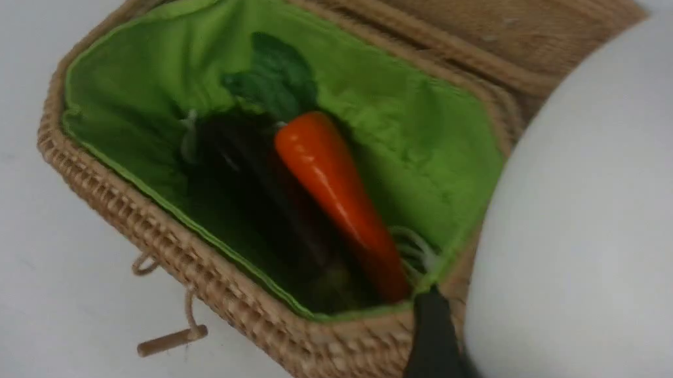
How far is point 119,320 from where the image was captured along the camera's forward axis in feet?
1.290

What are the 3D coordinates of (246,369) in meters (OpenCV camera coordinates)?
(-0.055, 0.110, 0.362)

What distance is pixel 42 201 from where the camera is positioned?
452 millimetres

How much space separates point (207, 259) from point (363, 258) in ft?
0.371

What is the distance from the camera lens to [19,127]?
493 millimetres

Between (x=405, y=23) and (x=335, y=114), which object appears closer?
(x=405, y=23)

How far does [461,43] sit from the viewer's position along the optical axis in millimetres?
337

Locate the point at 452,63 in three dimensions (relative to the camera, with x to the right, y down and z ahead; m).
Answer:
(0.066, -0.071, 0.339)

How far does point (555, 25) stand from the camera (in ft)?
1.277

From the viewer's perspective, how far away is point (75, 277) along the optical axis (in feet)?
1.363

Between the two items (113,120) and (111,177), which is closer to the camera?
(111,177)

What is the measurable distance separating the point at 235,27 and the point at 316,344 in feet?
0.755

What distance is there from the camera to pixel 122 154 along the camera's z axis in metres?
0.357

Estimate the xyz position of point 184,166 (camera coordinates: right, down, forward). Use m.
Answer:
(-0.103, -0.016, 0.405)

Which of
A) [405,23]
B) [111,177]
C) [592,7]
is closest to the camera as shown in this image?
[111,177]

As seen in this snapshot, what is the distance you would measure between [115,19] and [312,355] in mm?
247

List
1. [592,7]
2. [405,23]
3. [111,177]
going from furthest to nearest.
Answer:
[592,7], [405,23], [111,177]

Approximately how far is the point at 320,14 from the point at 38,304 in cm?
27.3

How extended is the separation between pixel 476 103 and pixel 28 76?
407 mm

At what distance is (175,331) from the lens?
1.252 ft

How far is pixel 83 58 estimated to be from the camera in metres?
0.354

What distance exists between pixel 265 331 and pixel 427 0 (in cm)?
27.0

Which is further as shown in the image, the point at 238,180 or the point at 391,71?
the point at 238,180
